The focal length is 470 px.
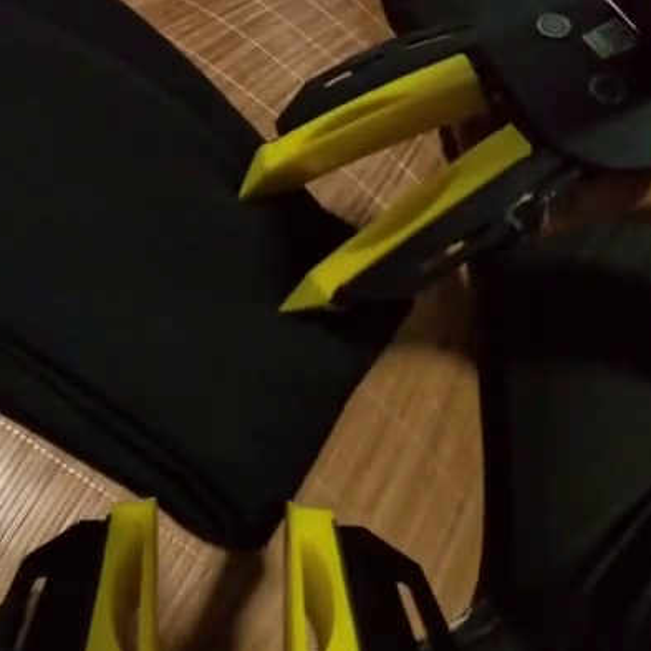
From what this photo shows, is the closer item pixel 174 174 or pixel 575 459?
pixel 174 174

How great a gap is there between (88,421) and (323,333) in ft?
0.51

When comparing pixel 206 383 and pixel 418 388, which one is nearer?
pixel 206 383

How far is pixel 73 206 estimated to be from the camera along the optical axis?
23.5cm

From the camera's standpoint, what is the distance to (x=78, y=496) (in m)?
0.21

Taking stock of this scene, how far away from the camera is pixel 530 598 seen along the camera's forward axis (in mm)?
318

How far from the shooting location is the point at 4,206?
212 millimetres

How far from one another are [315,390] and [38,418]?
16.4 cm

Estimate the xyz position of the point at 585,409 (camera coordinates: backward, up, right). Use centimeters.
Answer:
(-36.4, -5.1, 21.6)

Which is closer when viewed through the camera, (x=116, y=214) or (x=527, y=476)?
(x=116, y=214)

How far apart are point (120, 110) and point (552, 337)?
363 millimetres

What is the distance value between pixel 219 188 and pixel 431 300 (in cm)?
20.8

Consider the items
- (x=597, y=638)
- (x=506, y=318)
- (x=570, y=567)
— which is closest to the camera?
(x=597, y=638)

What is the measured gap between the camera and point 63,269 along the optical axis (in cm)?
22.3

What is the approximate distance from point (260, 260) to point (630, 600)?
330 millimetres

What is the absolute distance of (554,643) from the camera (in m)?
0.27

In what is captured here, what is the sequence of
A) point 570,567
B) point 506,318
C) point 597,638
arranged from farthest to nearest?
point 506,318 → point 570,567 → point 597,638

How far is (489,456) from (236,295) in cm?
27.9

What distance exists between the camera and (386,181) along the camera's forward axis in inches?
17.44

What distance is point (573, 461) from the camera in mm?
354

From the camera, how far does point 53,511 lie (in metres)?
0.20

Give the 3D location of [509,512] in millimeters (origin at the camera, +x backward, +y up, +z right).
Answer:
(-378, -148, 167)

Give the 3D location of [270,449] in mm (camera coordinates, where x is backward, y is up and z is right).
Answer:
(-265, -71, -31)
